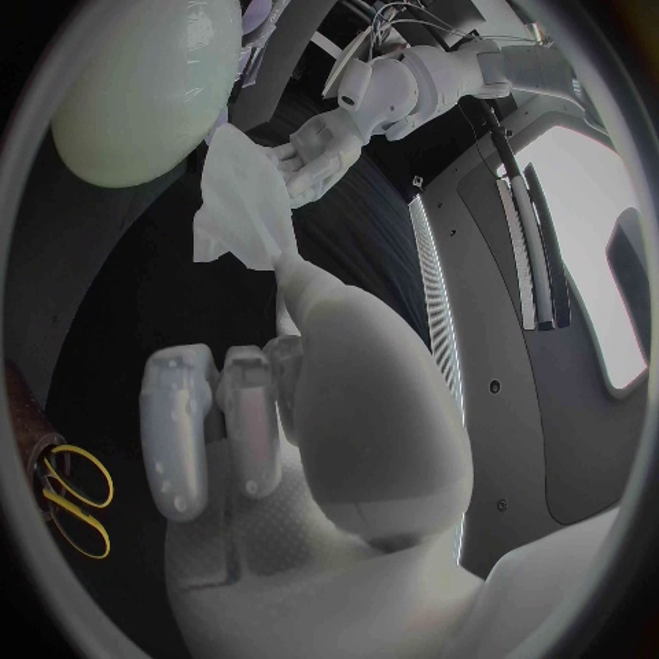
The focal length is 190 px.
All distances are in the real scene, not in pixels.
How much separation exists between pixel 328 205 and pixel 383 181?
4.764 feet

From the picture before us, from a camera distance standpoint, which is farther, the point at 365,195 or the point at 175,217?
the point at 365,195

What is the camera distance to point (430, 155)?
6.342 feet

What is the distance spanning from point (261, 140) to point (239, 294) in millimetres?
938

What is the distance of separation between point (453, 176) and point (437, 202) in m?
0.403

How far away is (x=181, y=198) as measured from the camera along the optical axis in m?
0.512

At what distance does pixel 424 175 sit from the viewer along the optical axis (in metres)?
2.142

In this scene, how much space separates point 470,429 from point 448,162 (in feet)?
9.079

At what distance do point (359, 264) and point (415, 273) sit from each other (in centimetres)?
92.4

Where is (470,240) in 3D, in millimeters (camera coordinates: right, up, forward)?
(1477, 718, 1448)

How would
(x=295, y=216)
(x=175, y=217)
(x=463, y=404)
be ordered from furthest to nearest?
(x=463, y=404)
(x=295, y=216)
(x=175, y=217)

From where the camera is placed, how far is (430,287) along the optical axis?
5.512 feet

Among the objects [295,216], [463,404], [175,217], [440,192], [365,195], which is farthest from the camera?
[440,192]

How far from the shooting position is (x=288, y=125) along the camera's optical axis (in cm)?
114.9

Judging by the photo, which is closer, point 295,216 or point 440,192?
point 295,216

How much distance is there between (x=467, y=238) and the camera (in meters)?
1.485

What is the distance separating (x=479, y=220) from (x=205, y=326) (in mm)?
2328

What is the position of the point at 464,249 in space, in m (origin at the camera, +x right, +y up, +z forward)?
(1.422, 0.652, 1.489)

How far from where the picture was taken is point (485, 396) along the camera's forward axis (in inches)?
39.50

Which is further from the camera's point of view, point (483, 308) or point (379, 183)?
point (379, 183)

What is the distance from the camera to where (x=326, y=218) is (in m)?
1.031

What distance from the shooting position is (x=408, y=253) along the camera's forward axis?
68.80 inches

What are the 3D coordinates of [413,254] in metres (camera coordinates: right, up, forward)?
(0.999, 0.668, 1.859)
